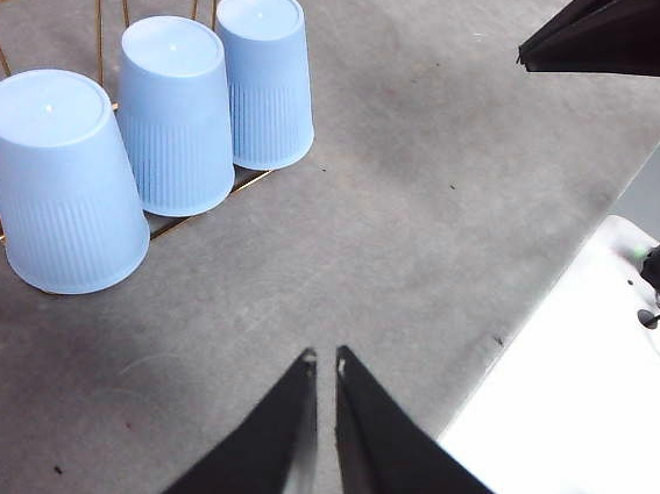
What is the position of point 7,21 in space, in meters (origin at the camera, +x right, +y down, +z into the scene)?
(-0.293, -0.206, 0.477)

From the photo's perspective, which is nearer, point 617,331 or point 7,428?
point 7,428

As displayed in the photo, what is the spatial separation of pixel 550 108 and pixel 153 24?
19.53 inches

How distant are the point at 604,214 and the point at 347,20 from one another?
1.183 feet

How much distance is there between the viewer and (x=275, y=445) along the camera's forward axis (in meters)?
0.082

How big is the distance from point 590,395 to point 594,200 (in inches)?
9.01

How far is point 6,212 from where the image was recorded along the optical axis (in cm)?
27.8

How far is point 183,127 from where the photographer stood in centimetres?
30.9

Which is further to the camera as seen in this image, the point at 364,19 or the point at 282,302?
the point at 364,19

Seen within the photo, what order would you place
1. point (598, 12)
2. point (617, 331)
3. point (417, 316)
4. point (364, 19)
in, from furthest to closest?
point (364, 19)
point (617, 331)
point (417, 316)
point (598, 12)

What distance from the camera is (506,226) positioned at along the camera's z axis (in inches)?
19.97

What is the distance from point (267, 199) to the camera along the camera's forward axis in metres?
0.448

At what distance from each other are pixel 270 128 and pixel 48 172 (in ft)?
0.539

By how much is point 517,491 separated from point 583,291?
20.2 cm

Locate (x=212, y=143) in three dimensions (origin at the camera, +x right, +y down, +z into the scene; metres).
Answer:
(-0.074, -0.065, 0.330)

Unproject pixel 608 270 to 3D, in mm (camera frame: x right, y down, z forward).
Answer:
(265, 22, 510)

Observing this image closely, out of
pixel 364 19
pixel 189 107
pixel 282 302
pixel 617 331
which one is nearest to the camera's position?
pixel 189 107

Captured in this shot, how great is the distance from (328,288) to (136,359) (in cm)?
14.9

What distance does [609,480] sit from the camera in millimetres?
389

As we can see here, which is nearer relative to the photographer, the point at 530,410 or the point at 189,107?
the point at 189,107

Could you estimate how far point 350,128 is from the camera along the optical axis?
0.524 metres

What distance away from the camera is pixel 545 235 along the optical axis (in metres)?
0.514

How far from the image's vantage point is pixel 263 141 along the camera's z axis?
385 millimetres
